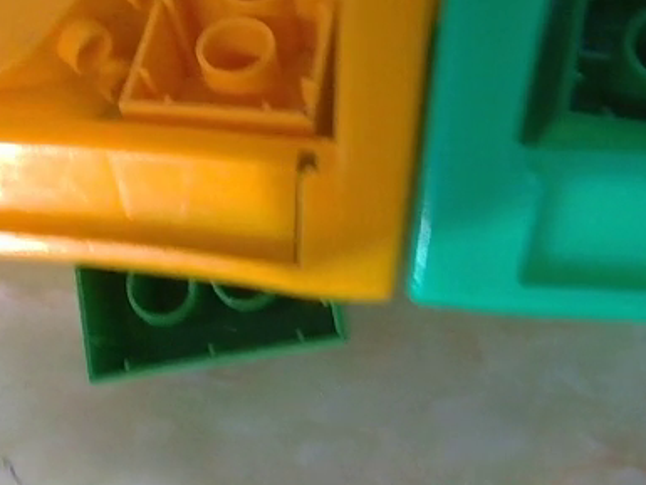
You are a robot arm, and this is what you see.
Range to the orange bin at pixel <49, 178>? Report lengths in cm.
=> approximately 10 centimeters
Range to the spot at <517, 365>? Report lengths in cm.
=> approximately 13 centimeters
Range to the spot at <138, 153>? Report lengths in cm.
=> approximately 9 centimeters
